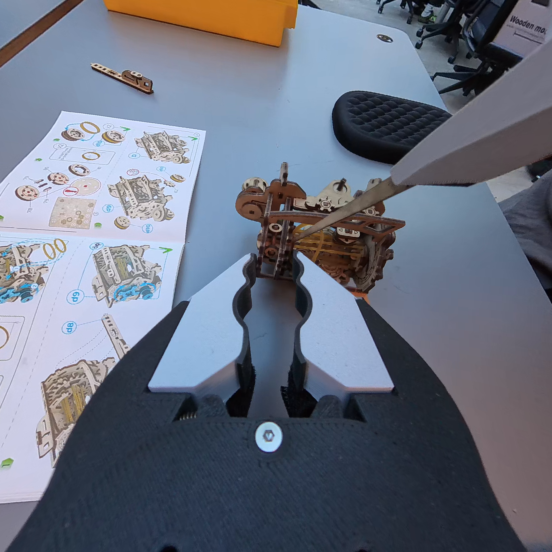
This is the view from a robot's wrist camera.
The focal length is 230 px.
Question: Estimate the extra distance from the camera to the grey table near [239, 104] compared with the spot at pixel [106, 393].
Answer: 22.8 cm

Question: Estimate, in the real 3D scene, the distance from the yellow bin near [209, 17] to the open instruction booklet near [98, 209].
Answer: 37.9 cm

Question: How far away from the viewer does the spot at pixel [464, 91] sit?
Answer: 211.5 cm

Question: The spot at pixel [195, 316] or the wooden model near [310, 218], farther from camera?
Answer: the wooden model near [310, 218]

